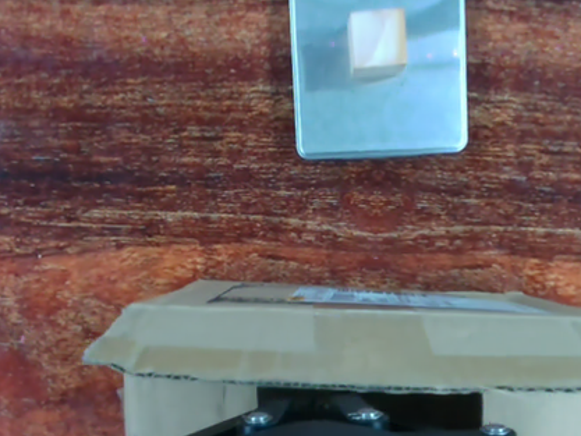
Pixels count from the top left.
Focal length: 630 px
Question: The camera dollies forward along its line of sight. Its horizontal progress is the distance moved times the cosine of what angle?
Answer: 86 deg

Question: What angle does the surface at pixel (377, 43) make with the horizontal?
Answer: 2 deg

